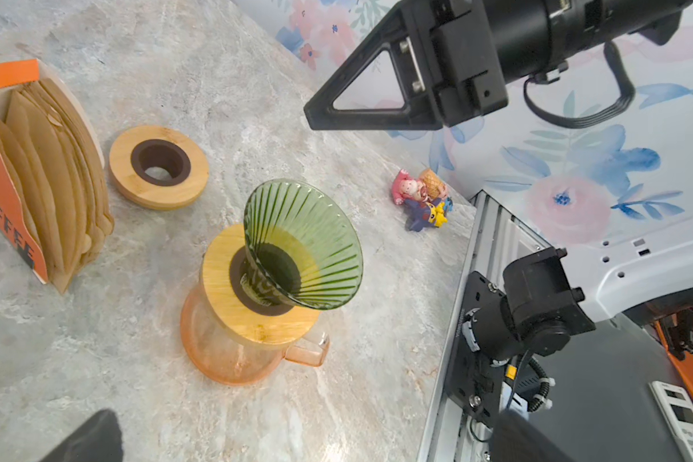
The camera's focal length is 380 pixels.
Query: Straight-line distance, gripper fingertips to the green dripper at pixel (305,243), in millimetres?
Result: 213
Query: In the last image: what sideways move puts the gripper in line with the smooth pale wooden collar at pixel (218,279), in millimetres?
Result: left: 66
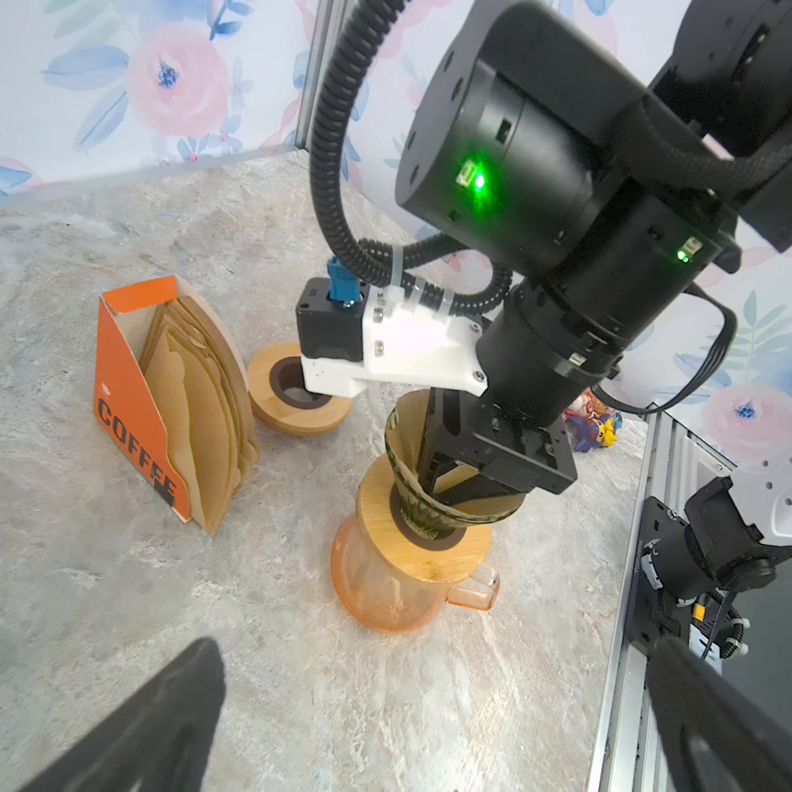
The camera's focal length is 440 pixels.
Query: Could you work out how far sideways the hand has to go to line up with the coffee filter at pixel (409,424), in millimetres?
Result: left: 16
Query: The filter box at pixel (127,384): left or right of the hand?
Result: left
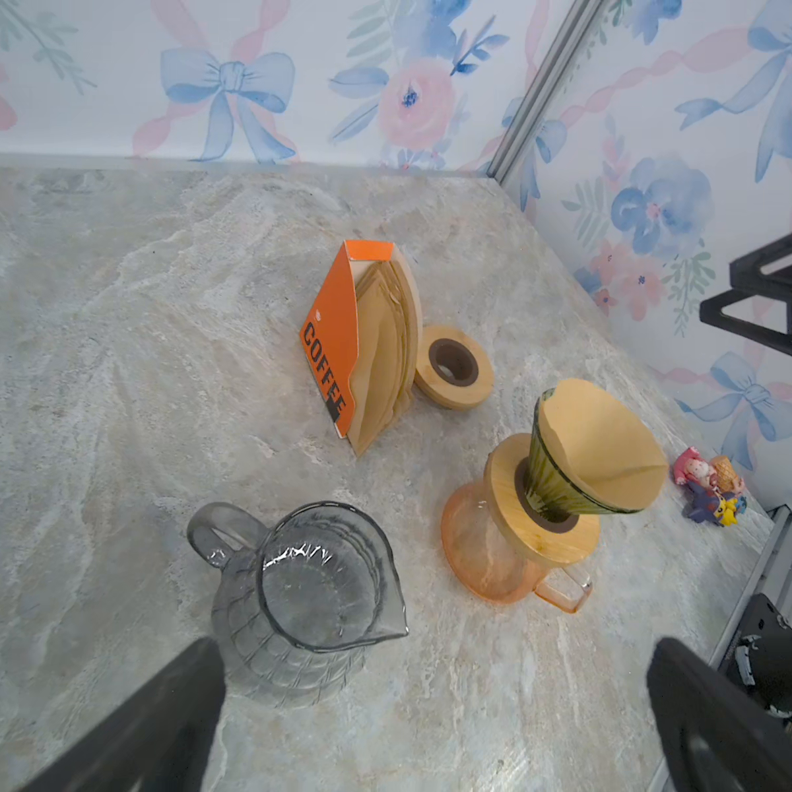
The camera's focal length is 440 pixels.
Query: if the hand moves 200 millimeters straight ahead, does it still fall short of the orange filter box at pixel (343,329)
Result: yep
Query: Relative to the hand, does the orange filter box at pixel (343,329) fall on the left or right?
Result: left
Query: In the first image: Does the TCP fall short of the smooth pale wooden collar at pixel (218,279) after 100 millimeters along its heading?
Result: yep
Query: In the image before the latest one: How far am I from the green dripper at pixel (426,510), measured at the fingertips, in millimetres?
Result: 176
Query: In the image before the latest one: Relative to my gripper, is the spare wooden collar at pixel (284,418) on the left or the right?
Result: left
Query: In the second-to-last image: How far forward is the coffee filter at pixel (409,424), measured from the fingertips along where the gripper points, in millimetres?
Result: 176
